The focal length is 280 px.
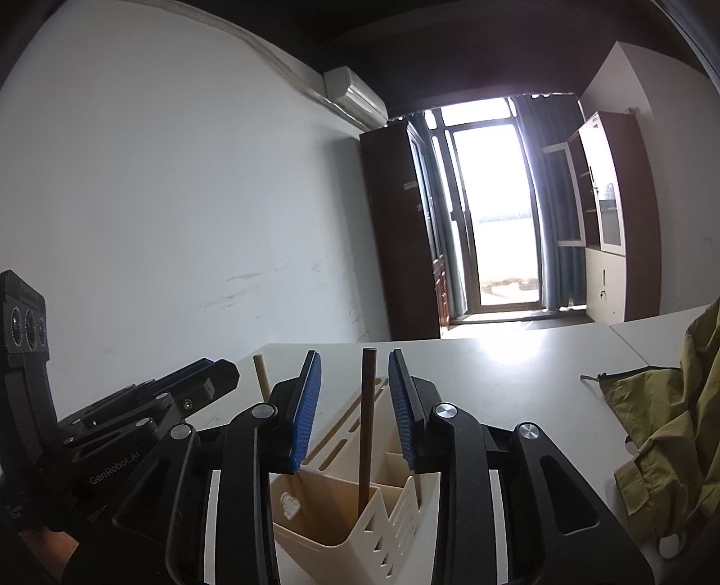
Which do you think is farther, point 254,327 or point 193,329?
point 254,327

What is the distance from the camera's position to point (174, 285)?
74.0cm

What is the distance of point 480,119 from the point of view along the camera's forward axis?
251.4 centimetres

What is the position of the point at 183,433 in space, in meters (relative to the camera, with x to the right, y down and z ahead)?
(-0.053, 0.042, 0.063)

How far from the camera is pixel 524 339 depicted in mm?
638

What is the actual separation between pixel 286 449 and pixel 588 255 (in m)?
2.976

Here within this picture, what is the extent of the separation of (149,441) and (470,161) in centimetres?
339.1

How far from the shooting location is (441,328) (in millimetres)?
2290

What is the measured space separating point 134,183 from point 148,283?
32.2cm

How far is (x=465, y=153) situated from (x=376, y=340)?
7.724 feet

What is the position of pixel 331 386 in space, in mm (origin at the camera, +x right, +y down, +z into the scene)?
(-67, 220, 639)

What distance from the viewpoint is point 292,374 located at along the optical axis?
2.379ft

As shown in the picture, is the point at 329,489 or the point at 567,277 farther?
the point at 567,277

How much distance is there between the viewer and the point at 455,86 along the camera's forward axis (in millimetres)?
2145

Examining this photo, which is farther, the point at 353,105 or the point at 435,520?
the point at 353,105

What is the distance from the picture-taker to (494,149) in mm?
2553

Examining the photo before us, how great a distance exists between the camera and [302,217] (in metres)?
1.395
